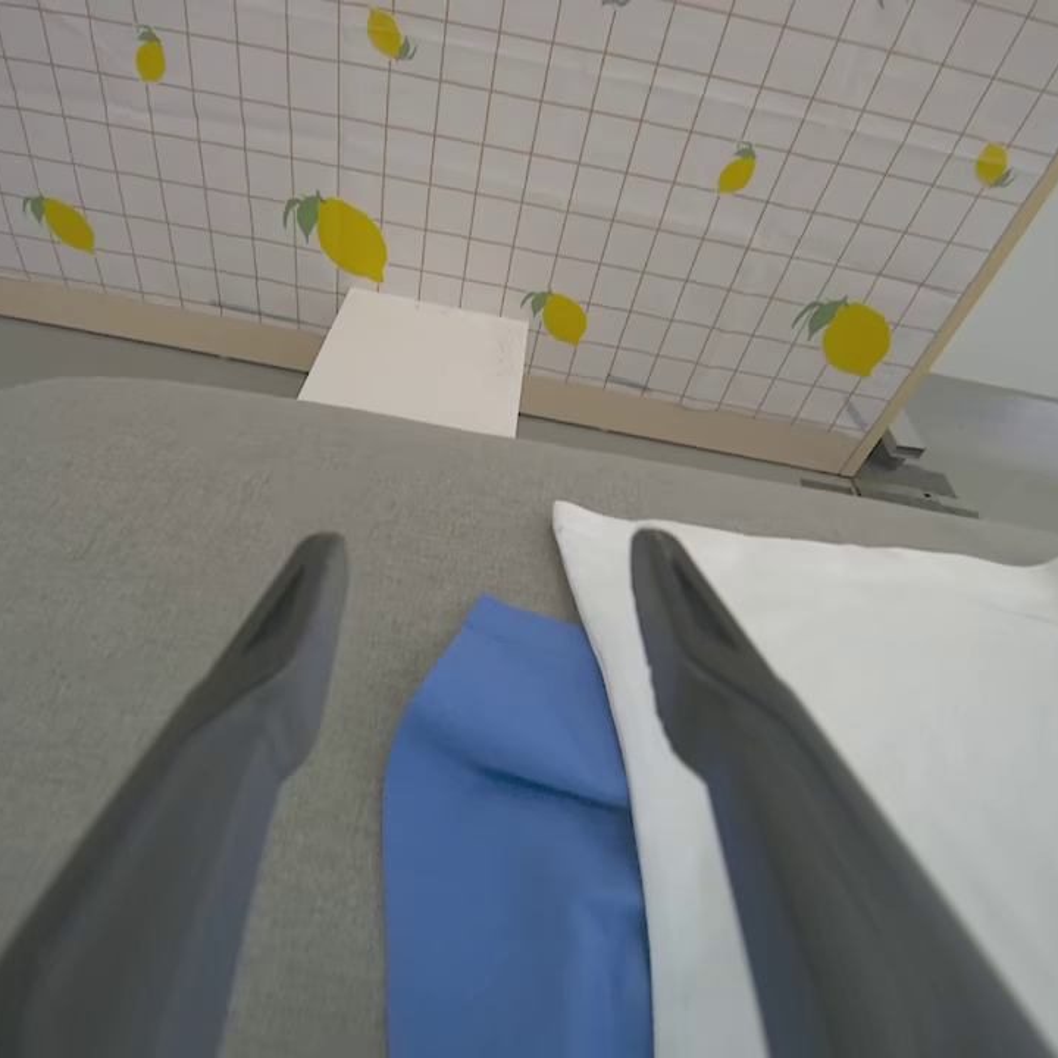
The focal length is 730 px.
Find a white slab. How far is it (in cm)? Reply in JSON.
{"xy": [419, 362], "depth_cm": 76.2}
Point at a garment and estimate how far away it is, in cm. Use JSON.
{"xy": [510, 854], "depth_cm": 22.8}
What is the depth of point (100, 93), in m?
0.712
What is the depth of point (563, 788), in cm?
24.2
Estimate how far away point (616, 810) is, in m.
0.242
